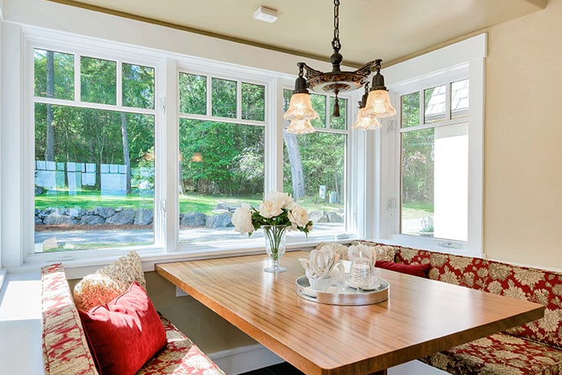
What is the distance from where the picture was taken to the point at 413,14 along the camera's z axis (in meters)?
2.50

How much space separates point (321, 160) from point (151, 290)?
5.84ft

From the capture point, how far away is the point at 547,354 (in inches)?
74.9

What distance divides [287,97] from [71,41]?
1.64 meters

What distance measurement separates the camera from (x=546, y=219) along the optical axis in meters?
2.36

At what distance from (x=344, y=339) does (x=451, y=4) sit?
2116 millimetres

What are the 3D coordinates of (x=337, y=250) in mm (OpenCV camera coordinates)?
(424, 480, 2915)

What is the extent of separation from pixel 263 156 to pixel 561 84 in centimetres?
202

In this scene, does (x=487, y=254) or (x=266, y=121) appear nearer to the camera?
(x=487, y=254)

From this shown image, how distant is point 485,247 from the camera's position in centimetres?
270

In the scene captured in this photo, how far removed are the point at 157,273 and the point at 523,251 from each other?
238cm

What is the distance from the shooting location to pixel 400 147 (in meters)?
3.46

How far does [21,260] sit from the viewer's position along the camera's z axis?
2199 mm

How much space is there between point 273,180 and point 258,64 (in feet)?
2.98

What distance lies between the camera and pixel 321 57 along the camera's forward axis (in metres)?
3.36

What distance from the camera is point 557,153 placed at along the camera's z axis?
2.32 metres

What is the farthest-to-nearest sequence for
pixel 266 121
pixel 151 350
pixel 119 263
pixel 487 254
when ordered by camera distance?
pixel 266 121, pixel 487 254, pixel 119 263, pixel 151 350

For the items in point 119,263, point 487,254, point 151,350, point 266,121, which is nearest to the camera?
point 151,350

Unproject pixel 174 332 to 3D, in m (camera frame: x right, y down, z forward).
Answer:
(-0.59, 0.80, 2.11)

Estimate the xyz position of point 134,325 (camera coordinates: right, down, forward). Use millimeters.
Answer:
(-631, 596, 1650)

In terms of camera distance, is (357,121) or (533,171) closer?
(357,121)

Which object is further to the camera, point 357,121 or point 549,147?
point 549,147

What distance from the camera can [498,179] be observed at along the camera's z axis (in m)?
2.63
